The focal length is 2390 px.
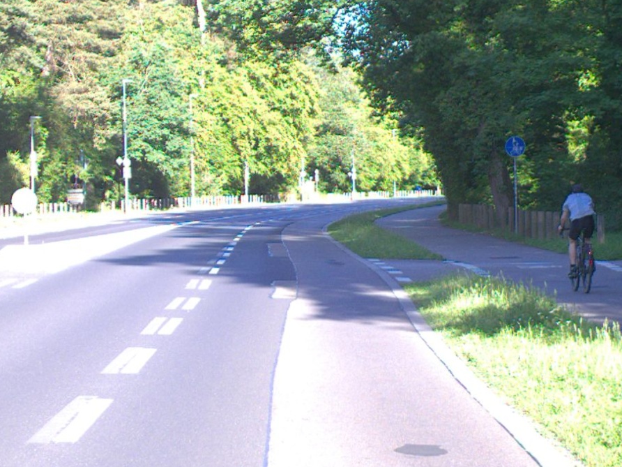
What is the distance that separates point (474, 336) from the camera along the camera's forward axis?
1002 inches

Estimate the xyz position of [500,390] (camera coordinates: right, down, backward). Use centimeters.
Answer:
(151, 124, -1904)

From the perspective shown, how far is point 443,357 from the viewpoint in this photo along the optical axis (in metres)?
22.8

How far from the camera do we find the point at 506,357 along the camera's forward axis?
71.5 feet

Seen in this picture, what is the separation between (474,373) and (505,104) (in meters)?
55.0

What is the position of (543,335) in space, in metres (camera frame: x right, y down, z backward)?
(2.36, 1.03, -24.33)

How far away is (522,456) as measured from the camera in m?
14.1

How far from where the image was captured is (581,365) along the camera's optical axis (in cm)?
1981

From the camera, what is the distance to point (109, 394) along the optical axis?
18132mm

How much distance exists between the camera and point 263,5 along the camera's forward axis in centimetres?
7766

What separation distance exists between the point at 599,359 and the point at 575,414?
3.61 meters

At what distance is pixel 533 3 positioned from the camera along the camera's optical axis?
63.4m

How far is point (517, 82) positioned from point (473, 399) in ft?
191

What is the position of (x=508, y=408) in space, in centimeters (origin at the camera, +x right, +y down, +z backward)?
(144, 126, -1744)

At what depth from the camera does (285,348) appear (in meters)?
23.5
